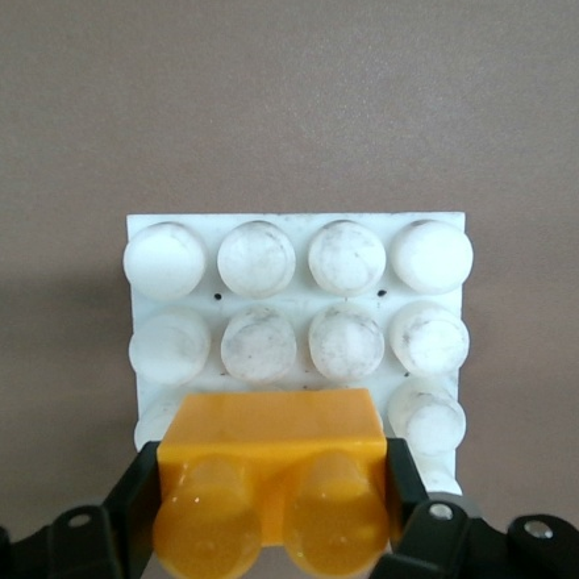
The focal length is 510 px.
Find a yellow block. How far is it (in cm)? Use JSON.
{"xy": [276, 482], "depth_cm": 13.9}
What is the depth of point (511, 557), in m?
0.10
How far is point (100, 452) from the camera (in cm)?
20.2
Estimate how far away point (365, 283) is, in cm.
17.6
